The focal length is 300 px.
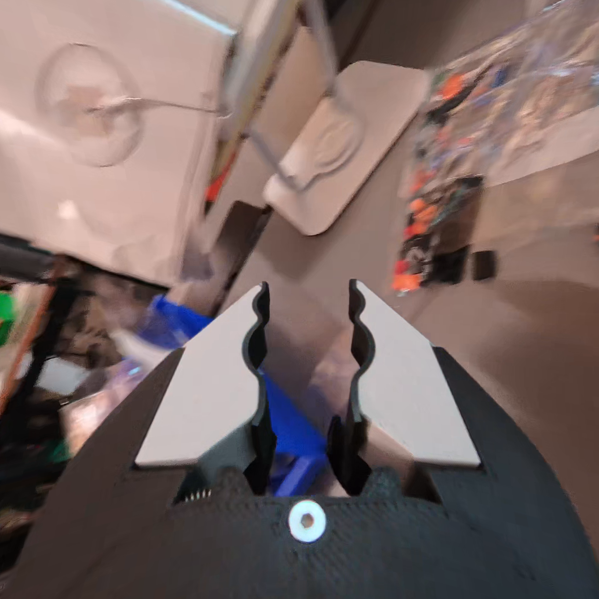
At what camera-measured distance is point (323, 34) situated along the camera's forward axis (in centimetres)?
35.1

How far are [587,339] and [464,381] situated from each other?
20.0 cm

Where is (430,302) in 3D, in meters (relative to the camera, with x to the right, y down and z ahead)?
(0.125, 0.004, 0.276)

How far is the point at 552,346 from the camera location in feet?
0.691

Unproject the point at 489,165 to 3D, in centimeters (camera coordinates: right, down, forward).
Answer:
(17.8, -12.3, 27.9)

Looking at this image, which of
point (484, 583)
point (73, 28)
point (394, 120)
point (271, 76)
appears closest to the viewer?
point (484, 583)

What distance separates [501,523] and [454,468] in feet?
0.036

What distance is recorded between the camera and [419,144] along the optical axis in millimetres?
334

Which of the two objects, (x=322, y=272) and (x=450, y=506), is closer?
(x=450, y=506)

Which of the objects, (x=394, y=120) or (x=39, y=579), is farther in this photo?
(x=394, y=120)

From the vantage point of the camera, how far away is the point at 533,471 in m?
0.056

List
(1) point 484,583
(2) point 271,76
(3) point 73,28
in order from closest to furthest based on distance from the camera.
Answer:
(1) point 484,583 → (3) point 73,28 → (2) point 271,76

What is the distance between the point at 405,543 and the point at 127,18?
350 millimetres

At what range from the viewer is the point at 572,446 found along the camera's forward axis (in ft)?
0.617

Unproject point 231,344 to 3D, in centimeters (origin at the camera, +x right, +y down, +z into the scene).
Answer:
(-2.1, 1.5, 9.4)

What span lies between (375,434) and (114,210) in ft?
1.012

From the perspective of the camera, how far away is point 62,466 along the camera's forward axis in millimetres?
719

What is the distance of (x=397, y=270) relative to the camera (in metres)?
0.304

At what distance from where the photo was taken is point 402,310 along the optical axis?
0.954 feet

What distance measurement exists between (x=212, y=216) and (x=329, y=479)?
1.610 ft

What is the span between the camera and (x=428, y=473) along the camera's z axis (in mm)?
57

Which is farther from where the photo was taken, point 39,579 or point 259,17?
point 259,17

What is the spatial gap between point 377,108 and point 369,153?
0.063 metres
